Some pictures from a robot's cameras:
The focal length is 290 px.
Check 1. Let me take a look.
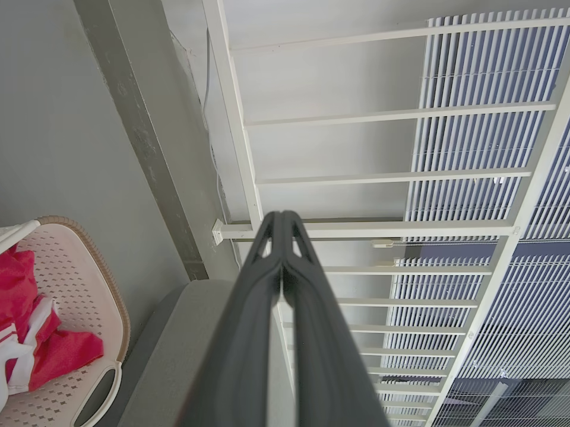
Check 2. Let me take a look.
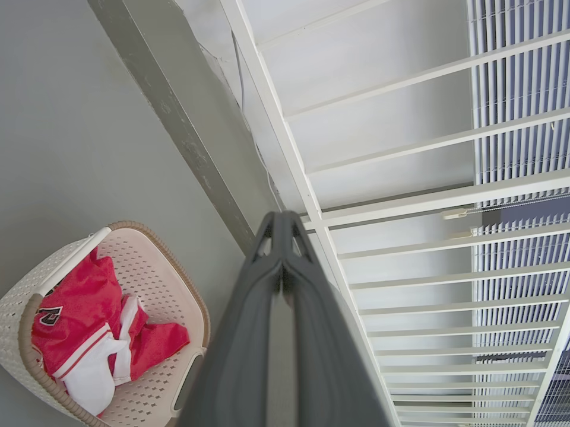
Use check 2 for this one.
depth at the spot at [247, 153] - 99.2 cm
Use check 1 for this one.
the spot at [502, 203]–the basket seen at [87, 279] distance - 114.4 cm
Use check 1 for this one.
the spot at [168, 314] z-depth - 69.7 cm
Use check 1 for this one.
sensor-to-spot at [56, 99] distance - 49.9 cm
